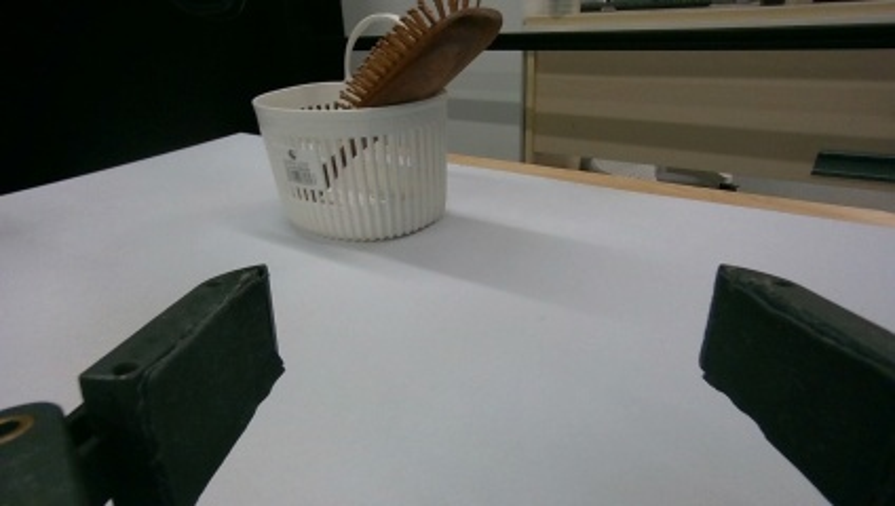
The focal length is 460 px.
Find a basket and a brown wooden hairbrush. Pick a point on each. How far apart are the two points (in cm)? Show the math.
Basket: pixel (359, 159), depth ≈ 31.8 cm
Brown wooden hairbrush: pixel (440, 36), depth ≈ 26.6 cm
Gap in the image plane ≈ 8.3 cm
Depth gap = 31.8 − 26.6 = 5.2 cm
Straight-line distance = √(gap in the image plane² + depth gap²) = √(8.3² + 5.2²) = 9.8 cm
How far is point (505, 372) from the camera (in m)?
0.22
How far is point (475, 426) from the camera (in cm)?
19.3
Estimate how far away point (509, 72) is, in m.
1.49
